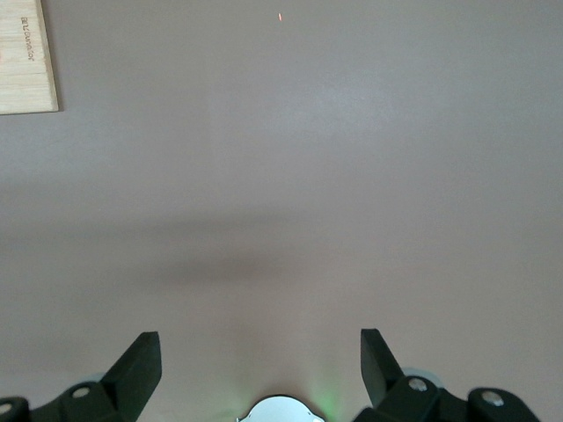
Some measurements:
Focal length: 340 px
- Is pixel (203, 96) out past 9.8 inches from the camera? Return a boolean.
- true
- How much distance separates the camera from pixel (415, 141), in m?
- 0.619 meters
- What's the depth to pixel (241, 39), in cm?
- 59.4 centimeters
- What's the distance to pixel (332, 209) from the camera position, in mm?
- 643 millimeters
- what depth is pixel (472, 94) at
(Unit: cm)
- 60.3 centimeters
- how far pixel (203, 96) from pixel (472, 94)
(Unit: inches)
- 19.0 inches
